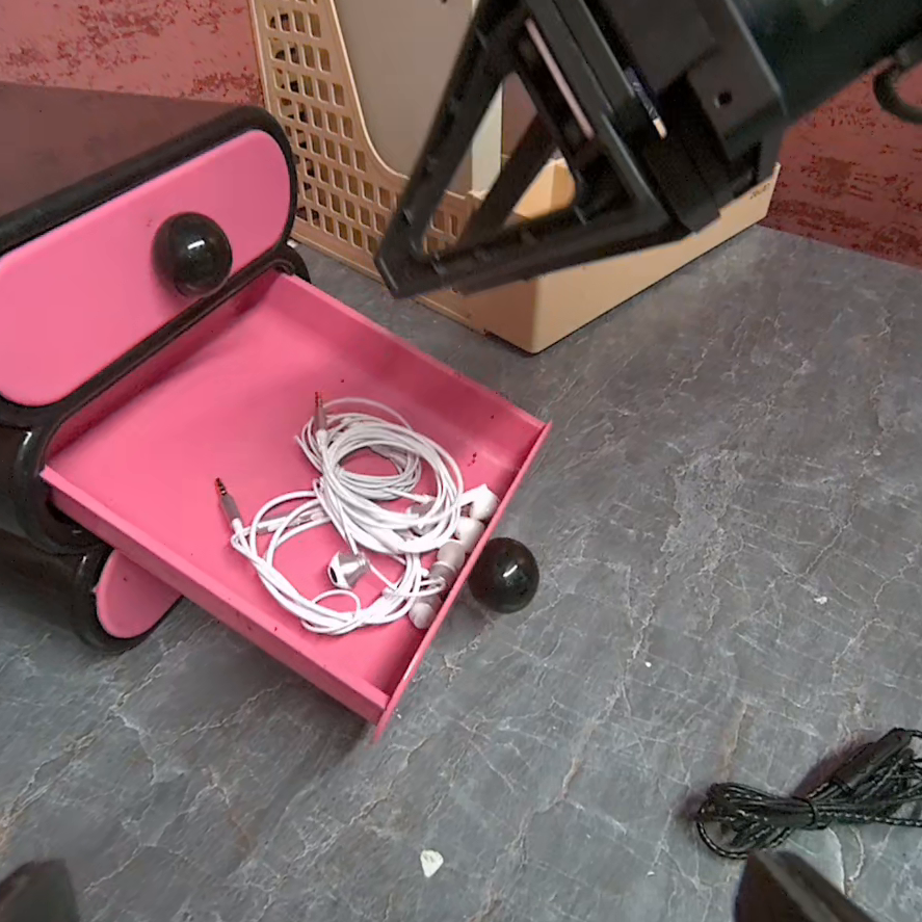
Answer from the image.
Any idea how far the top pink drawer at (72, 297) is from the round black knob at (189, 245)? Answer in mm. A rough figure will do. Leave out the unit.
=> 47
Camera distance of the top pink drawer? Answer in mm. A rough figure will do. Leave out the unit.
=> 249
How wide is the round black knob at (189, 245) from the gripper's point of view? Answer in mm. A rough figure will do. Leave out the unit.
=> 29
